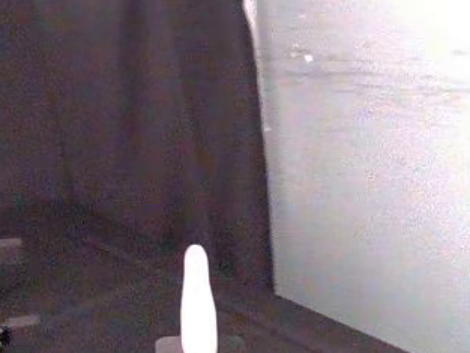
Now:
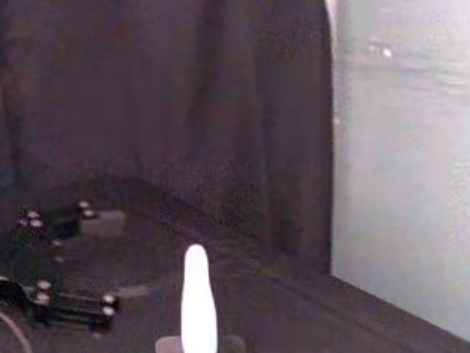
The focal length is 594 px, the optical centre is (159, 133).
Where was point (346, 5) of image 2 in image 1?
[265, 12]
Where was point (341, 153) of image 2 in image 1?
[273, 161]
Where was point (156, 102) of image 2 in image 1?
[83, 122]
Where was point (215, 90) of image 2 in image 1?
[141, 106]
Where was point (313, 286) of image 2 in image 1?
[233, 298]
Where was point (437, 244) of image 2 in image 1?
[369, 244]
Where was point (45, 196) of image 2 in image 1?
out of view
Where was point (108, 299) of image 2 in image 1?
out of view
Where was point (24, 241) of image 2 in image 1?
out of view
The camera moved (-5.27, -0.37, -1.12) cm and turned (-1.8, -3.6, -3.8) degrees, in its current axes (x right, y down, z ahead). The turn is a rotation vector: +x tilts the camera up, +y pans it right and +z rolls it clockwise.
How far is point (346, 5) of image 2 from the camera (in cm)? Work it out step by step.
In image 1: (265, 12)
Lens distortion: small
Corrected for the turn = (265, 12) rotated by (1.8, 3.6, 3.8) degrees = (313, -1)
Shift in x = 313 - 346 = -33 px
Pixels from centre = 313 - 159 = 154 px
Depth = (focal length * move right - pixels from centre * move ahead) / shift = (594 * (-5.27) - 154 * (-1.12)) / (-33) = (-3130.38 - (-172.48)) / (-33) = -2957.9 / (-33) = 89.6 cm
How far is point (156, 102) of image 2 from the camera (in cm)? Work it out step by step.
In image 1: (83, 122)
Lens distortion: small
Corrected for the turn = (83, 122) rotated by (1.8, 3.6, 3.8) degrees = (122, 100)
Shift in x = 122 - 156 = -34 px
Pixels from centre = 122 - 159 = -37 px
Depth = (focal length * move right - pixels from centre * move ahead) / shift = (594 * (-5.27) - (-37) * (-1.12)) / (-34) = (-3130.38 - 41.44) / (-34) = -3171.82 / (-34) = 93.3 cm
